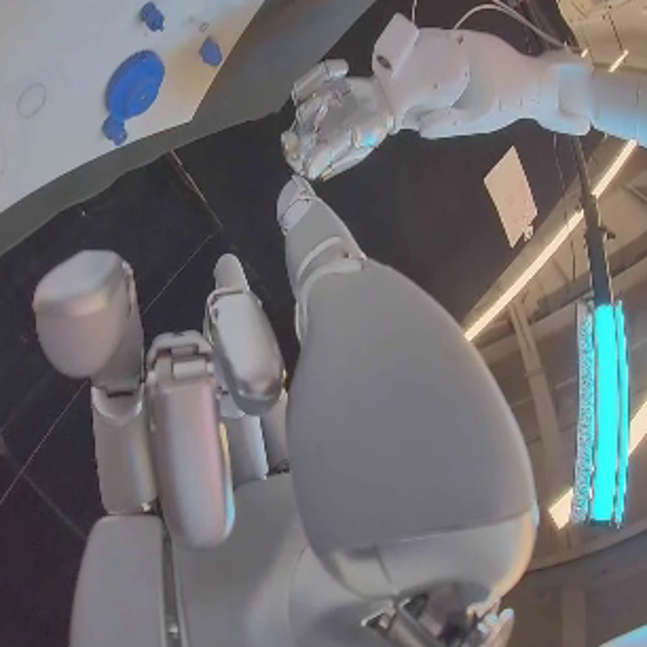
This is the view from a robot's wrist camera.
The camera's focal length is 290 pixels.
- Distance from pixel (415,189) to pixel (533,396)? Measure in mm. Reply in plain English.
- In the real scene, pixel (533,396) and pixel (415,189) are separated by 1920 mm, point to point.
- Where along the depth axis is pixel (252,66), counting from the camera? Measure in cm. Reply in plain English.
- From the lens, pixel (252,66) is about 37.0 cm away.
